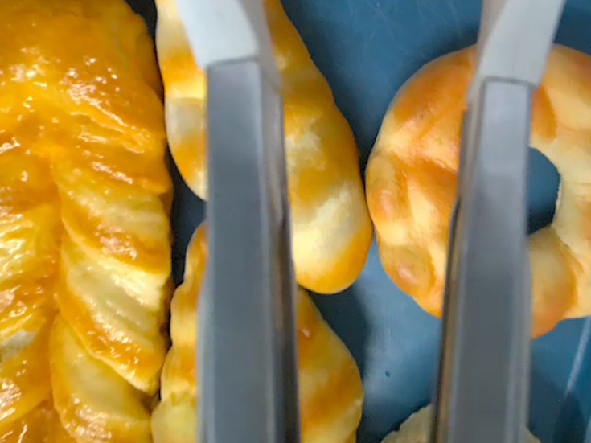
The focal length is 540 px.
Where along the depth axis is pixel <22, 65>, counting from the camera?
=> Maybe 19.2 cm.
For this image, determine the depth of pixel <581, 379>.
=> That's 22.1 cm.
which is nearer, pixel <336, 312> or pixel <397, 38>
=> The closer one is pixel <397, 38>.
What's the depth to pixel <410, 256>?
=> Close to 19.5 cm.
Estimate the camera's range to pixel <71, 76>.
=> Looks like 19.2 cm.
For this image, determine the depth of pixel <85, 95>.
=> It's roughly 19.4 cm from the lens.
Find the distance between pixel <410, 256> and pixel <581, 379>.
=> Straight line: 9.4 cm.
